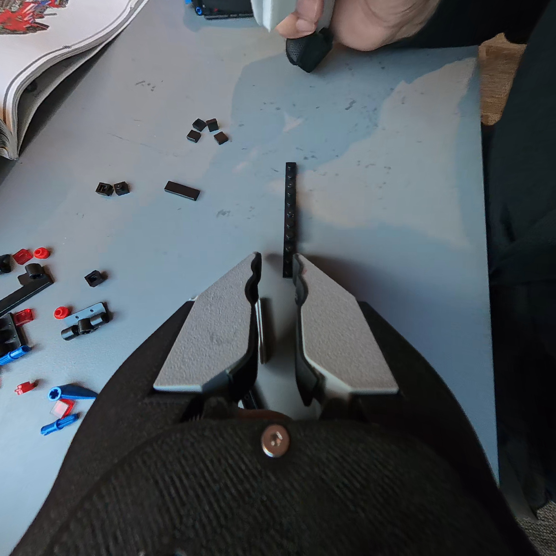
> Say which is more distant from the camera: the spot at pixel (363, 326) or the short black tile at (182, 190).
the short black tile at (182, 190)
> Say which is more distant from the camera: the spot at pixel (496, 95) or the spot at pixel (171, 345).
the spot at pixel (496, 95)
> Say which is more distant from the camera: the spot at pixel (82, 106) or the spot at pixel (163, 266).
the spot at pixel (82, 106)
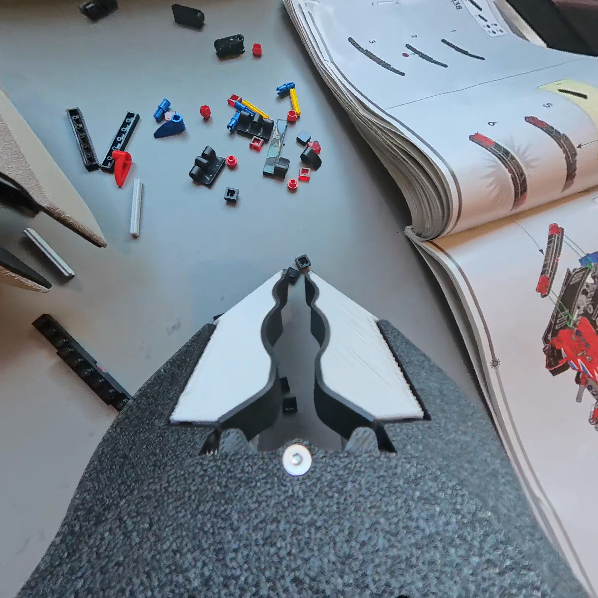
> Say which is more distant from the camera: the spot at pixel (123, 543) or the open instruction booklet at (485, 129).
the open instruction booklet at (485, 129)
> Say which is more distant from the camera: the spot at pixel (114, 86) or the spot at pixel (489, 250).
the spot at pixel (114, 86)
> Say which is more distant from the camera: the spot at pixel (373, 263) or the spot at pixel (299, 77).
the spot at pixel (299, 77)
